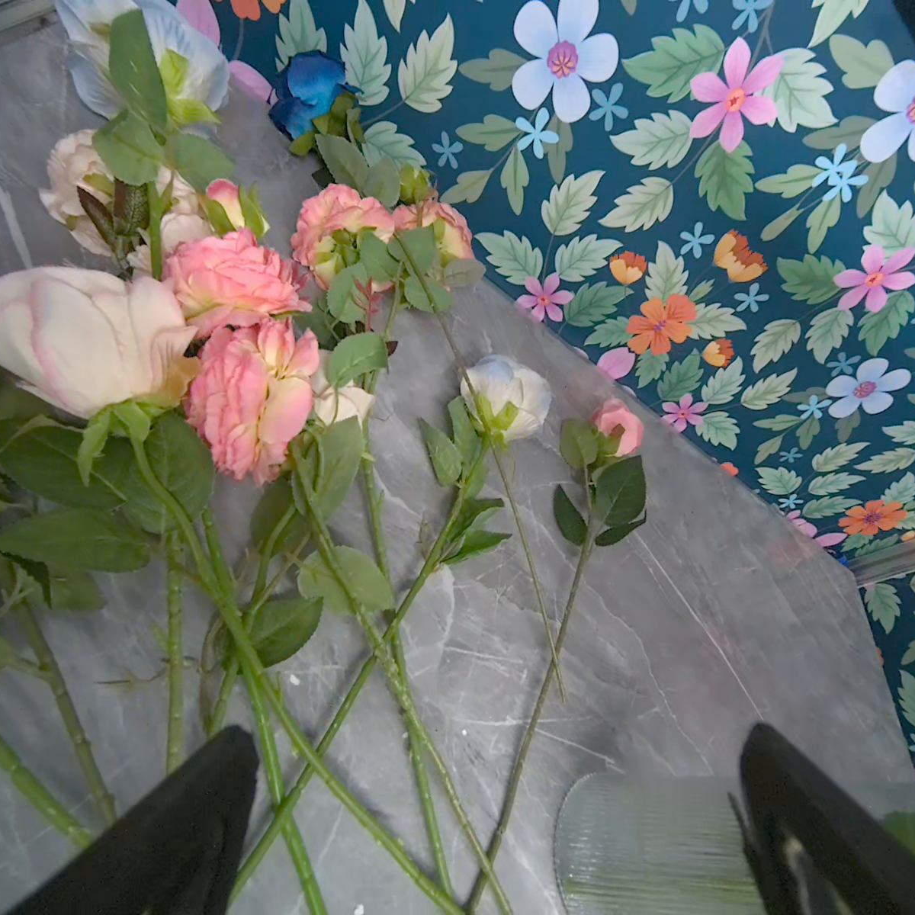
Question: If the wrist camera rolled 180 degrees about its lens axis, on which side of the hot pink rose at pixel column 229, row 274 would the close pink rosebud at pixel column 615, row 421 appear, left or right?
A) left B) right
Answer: A

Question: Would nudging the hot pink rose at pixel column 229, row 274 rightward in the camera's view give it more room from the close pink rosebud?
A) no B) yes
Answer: A

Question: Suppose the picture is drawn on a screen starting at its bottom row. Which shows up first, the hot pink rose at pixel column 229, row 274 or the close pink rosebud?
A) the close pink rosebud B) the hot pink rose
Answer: A

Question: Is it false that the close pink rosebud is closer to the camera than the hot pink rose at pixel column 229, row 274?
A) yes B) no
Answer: A

